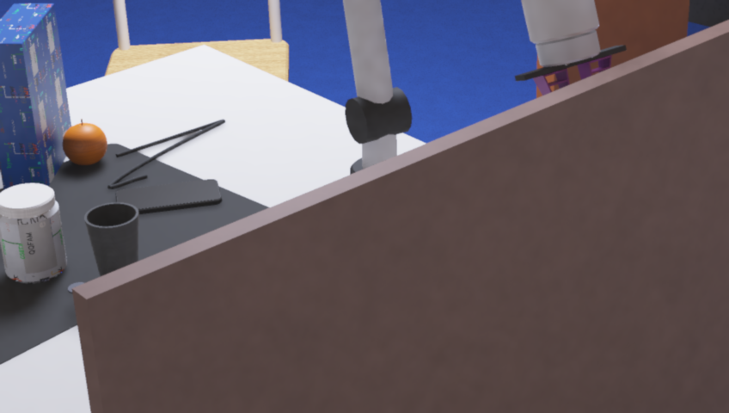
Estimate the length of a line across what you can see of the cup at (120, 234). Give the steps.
Physical size ≈ 5.8 cm
Endpoints: (91, 243), (138, 230)
Size in the image = √((138 − 91)² + (243 − 230)²) = 49 px
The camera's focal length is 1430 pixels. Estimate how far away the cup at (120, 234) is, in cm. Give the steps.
Depth = focal length × physical size ÷ size in the image = 1430 × 5.8 ÷ 49 = 169.3 cm
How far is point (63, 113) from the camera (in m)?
2.078
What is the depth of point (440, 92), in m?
4.409
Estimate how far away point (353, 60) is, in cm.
188.9
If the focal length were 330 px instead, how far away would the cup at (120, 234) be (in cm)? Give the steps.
Depth = focal length × physical size ÷ size in the image = 330 × 5.8 ÷ 49 = 39.1 cm
